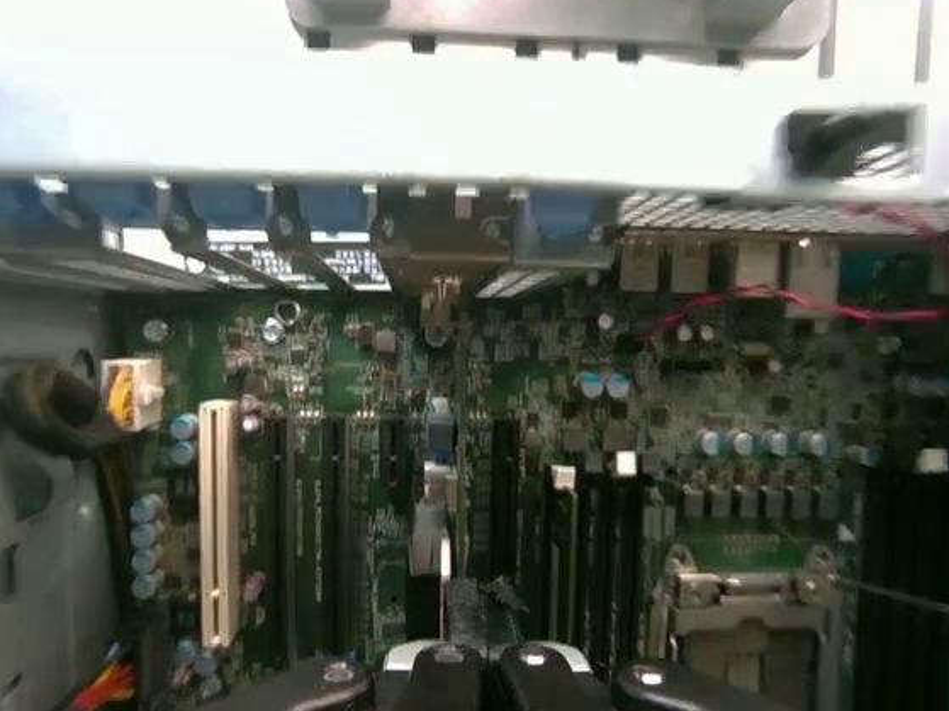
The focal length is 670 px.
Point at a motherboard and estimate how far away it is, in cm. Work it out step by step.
Position in the image: (635, 447)
Edges: (137, 458), (863, 485)
Span in pixels = sqrt((863 - 137)^2 + (485 - 458)^2) = 727 px
Real span ≈ 27.2 cm
Distance = focal length * real span / span in pixels = 670 * 27.2 / 727 = 25.1 cm
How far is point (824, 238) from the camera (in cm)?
21.5
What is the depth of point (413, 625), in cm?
17.5
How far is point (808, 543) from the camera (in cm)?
25.4
